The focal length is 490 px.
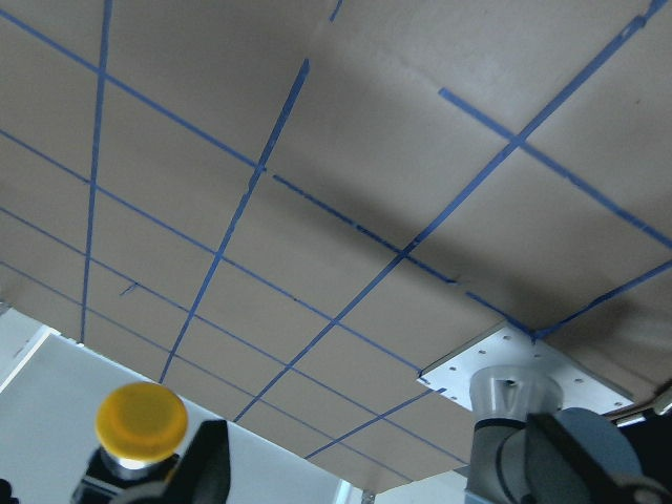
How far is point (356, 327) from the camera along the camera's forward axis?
0.887 meters

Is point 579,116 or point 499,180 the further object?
point 499,180

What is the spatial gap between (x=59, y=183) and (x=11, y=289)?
53.8 cm

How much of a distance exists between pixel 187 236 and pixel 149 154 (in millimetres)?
168

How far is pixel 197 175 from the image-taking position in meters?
0.724

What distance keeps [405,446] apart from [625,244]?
0.796 meters

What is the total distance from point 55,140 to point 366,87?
0.517 m

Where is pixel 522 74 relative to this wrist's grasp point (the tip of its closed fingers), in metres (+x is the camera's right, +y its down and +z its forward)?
(0.172, -0.237, 0.323)

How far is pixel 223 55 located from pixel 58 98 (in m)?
0.290

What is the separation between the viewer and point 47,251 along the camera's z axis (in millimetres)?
1016

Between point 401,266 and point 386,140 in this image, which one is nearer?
point 386,140

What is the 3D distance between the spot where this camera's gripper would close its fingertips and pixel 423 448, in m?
1.113

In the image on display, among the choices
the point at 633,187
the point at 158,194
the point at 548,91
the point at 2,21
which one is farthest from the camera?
the point at 158,194

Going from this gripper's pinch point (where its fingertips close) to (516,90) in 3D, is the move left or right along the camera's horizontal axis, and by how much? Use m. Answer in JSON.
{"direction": "right", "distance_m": 0.170}

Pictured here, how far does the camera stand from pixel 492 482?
26.71 inches

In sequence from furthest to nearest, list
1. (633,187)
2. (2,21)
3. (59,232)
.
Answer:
(59,232), (2,21), (633,187)

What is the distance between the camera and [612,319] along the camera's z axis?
26.96 inches

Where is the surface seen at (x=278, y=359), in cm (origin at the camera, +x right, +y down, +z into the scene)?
(-12.8, 23.2, 106.7)

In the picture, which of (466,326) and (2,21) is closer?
(2,21)

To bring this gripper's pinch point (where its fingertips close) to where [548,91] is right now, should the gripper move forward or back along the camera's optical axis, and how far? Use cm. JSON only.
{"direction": "forward", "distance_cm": 32.9}

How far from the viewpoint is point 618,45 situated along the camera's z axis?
1.445 feet

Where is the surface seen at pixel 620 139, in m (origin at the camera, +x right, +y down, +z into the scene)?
(0.292, -0.119, 0.502)

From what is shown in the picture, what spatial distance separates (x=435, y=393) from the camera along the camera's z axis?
97.2 cm

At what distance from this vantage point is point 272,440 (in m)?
1.436

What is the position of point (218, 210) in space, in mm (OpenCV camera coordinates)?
(-186, -68, 767)

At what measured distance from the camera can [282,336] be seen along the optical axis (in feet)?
3.246

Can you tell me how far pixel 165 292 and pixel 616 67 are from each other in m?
0.859
